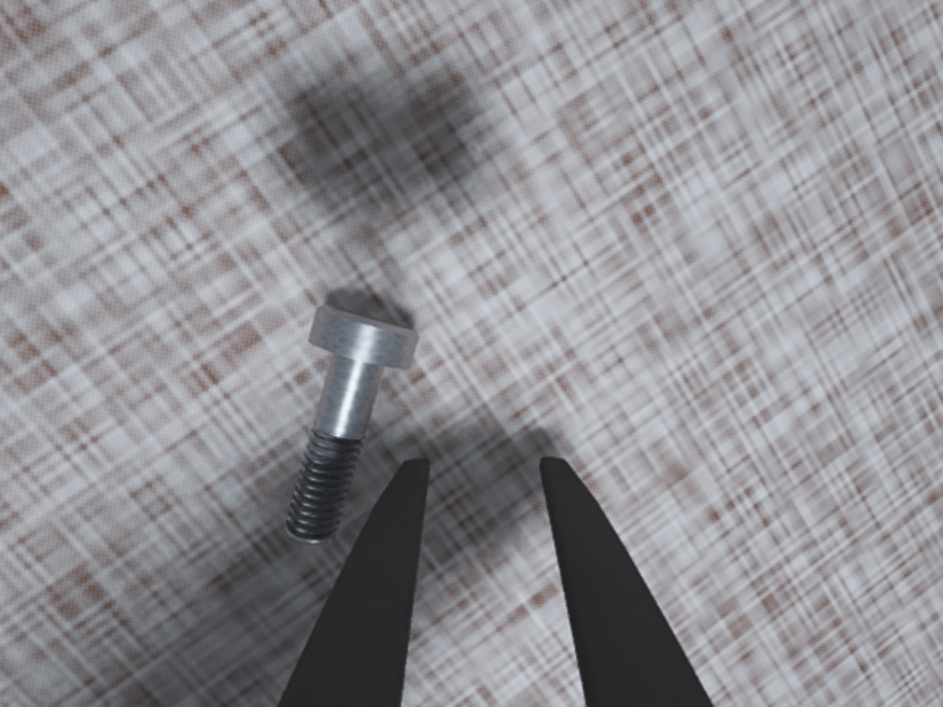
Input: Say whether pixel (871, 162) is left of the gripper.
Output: No
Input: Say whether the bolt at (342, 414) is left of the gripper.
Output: Yes
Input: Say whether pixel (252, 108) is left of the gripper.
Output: Yes
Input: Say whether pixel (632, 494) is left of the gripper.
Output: No
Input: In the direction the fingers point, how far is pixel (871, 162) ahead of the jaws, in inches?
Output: Approximately 2.7 inches
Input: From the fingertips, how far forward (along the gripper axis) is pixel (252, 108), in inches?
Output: Approximately 1.7 inches
